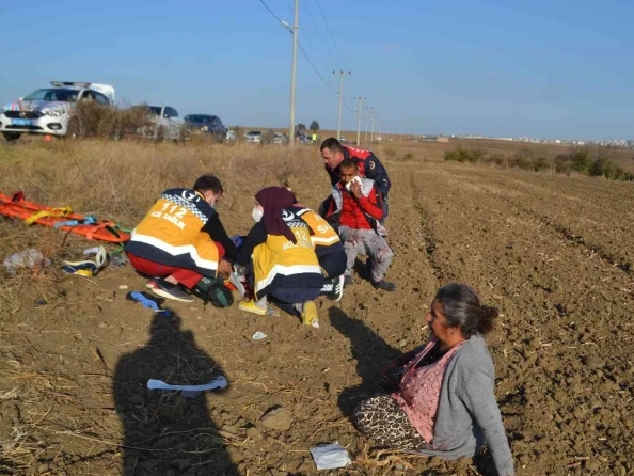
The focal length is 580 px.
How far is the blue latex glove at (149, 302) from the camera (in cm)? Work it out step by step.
Edge pixels: (129, 292), (171, 315)
Real size: about 42.0 cm
Size in the image = sqrt((171 - 129)^2 + (315 - 292)^2) = 48 px
Distance = focal length * real size / size in the image = 580 * 42.0 / 48 = 507.5 cm
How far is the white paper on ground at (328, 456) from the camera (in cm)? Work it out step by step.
Edge pixels: (313, 460), (348, 452)
Real size: about 20.2 cm
Size in the image = sqrt((348 - 313)^2 + (460 - 452)^2) = 36 px
Distance = focal length * real size / size in the image = 580 * 20.2 / 36 = 325.4 cm
